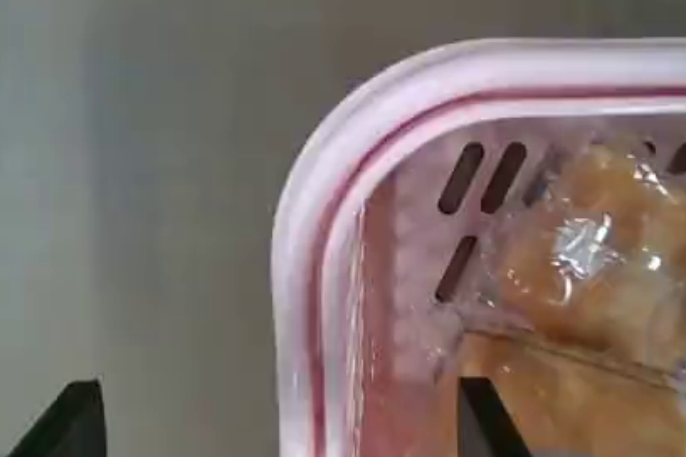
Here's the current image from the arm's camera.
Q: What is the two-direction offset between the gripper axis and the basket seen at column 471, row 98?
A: 1.5 inches to the right, then 2.7 inches up.
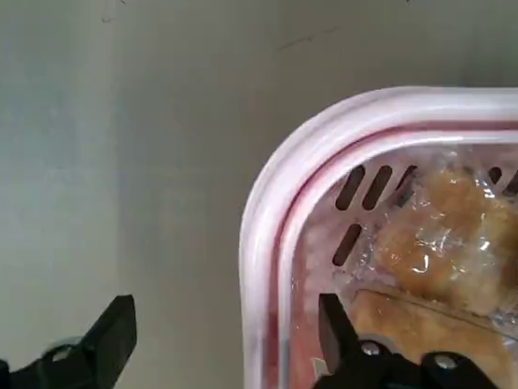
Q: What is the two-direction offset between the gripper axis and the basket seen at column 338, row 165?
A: 1.8 inches to the right, then 2.3 inches up.
